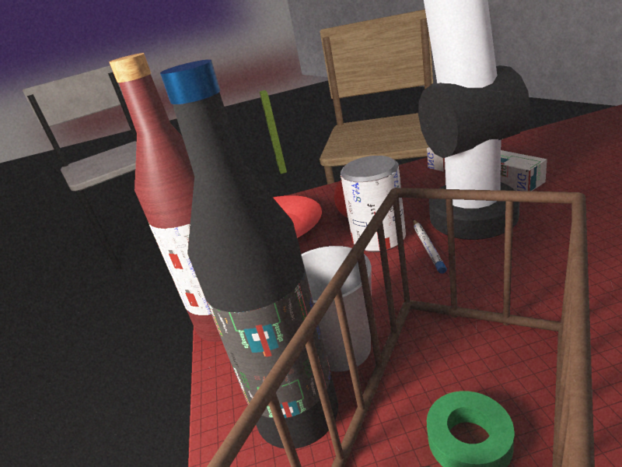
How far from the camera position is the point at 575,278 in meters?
0.269

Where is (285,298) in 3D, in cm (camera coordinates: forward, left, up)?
(30.4, 1.7, -4.4)

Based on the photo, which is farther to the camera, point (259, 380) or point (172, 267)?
point (172, 267)

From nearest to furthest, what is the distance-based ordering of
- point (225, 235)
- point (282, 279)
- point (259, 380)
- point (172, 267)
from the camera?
point (225, 235) < point (282, 279) < point (259, 380) < point (172, 267)

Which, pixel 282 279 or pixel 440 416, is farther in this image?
pixel 440 416

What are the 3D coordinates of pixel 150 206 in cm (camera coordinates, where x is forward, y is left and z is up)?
(42.3, 15.2, 2.5)

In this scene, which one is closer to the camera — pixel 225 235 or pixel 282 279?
pixel 225 235

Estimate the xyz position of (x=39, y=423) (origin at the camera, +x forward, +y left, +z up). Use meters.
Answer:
(1.428, 0.868, -0.607)

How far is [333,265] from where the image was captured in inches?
17.72

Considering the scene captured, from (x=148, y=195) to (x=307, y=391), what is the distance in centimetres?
22.8

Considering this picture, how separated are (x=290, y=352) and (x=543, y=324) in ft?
0.923

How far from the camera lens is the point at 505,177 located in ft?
2.181

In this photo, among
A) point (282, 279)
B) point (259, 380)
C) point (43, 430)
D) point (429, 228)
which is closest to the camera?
point (282, 279)

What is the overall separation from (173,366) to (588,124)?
1377 millimetres

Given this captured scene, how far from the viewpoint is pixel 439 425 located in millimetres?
343

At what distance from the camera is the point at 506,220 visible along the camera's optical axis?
384 millimetres

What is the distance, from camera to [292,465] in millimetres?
278

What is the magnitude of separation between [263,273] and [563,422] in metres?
0.216

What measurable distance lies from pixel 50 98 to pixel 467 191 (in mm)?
2320

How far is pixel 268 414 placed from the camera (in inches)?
13.89

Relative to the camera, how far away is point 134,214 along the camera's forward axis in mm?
2755

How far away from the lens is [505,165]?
2.151 ft

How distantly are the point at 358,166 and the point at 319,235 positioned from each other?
0.136 m
